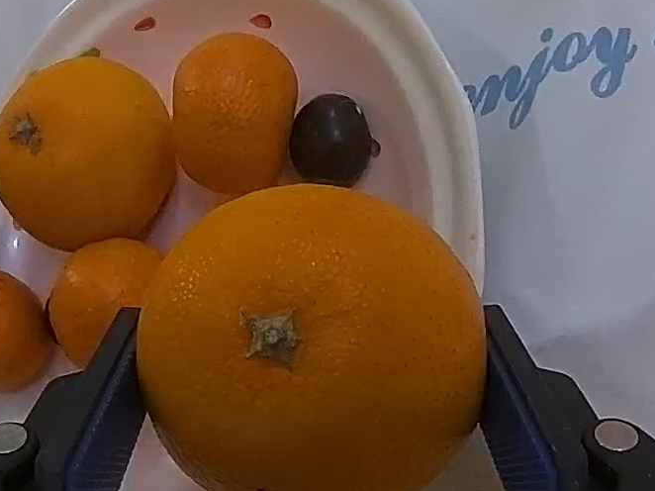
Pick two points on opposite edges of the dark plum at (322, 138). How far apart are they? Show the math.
Physical size ≈ 2.5 cm
Edge pixels: (289, 134), (379, 145)
Size in the image = √((379 − 289)² + (145 − 134)²) = 91 px
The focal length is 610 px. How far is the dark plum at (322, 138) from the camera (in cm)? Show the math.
Distance = focal length × physical size / size in the image = 610 × 2.5 / 91 = 16.8 cm
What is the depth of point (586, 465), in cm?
6.8
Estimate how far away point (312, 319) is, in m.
0.087
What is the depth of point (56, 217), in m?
0.172
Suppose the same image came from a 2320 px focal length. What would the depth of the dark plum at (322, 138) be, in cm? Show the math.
Distance = focal length × physical size / size in the image = 2320 × 2.5 / 91 = 63.7 cm
